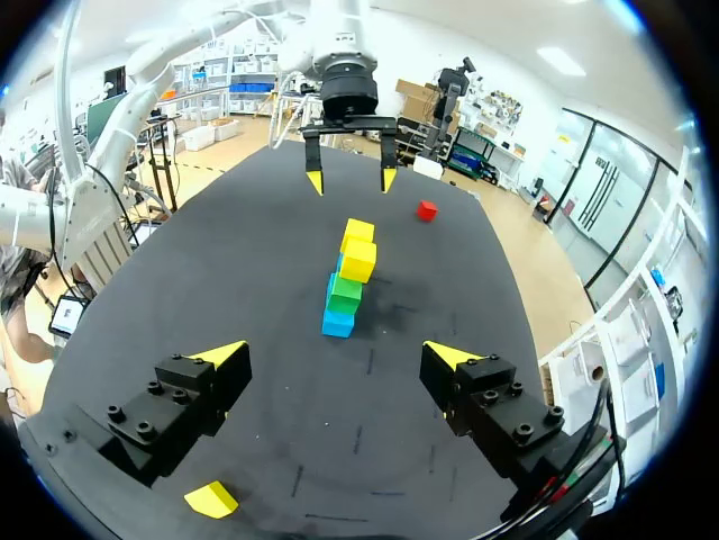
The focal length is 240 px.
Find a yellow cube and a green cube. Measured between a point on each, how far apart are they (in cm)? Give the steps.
Yellow cube: pixel (361, 253), depth ≈ 23.1 cm
Green cube: pixel (345, 291), depth ≈ 23.3 cm
Gap across the image ≈ 4.1 cm
Depth gap = 23.3 - 23.1 = 0.2 cm
Straight-line distance = sqrt(gap across the image^2 + depth gap^2) = sqrt(4.1^2 + 0.2^2) = 4.1 cm
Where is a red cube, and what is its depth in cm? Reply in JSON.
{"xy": [428, 210], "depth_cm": 46.4}
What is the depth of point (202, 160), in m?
2.201
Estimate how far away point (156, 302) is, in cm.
23.2
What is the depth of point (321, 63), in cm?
24.5
